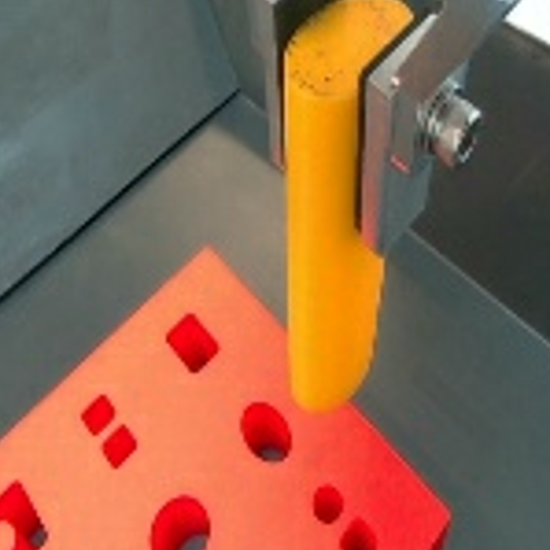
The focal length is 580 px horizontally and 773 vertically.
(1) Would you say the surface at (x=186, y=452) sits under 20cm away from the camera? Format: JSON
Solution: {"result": false}
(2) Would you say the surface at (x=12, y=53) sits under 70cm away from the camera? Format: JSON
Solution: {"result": true}
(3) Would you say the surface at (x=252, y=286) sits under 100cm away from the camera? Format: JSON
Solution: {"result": true}
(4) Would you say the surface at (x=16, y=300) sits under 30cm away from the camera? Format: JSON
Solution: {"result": false}
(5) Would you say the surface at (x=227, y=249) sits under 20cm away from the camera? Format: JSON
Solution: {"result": false}
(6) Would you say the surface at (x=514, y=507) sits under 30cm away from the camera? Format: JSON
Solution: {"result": false}
